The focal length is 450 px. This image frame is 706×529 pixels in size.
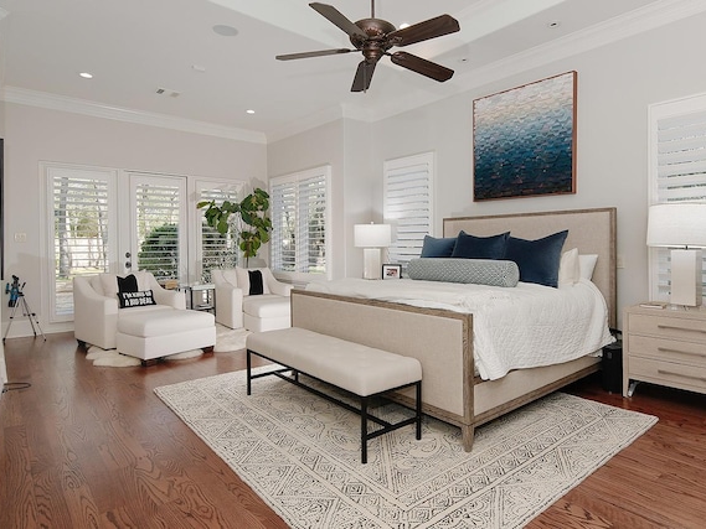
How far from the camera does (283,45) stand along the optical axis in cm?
420

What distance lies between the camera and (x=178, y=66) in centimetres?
473

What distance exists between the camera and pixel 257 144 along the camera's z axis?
756 cm

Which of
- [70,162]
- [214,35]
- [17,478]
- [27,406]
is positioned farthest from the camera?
[70,162]

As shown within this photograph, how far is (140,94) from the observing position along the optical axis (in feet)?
18.4

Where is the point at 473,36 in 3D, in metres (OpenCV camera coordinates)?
(1.08, -2.04, 4.02)

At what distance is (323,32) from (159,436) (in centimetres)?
354

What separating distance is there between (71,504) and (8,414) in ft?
4.91

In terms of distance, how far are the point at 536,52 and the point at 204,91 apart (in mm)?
3736

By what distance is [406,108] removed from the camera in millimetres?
5677

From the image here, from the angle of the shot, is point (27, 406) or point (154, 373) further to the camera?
point (154, 373)

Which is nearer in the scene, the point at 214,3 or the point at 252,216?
the point at 214,3

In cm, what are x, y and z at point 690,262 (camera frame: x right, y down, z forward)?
(232, -2, 305)

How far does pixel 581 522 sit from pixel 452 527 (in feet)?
1.75

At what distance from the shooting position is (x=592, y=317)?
3.39m

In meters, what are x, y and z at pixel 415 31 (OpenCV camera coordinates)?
(0.38, -1.44, 2.78)

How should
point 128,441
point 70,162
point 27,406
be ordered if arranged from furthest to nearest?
point 70,162, point 27,406, point 128,441

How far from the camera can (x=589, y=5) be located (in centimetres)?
343

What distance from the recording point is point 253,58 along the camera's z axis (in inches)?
178

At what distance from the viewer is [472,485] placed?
2091 millimetres

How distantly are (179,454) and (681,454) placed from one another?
2.70 metres

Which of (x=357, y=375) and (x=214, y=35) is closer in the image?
(x=357, y=375)

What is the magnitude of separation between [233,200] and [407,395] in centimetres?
546
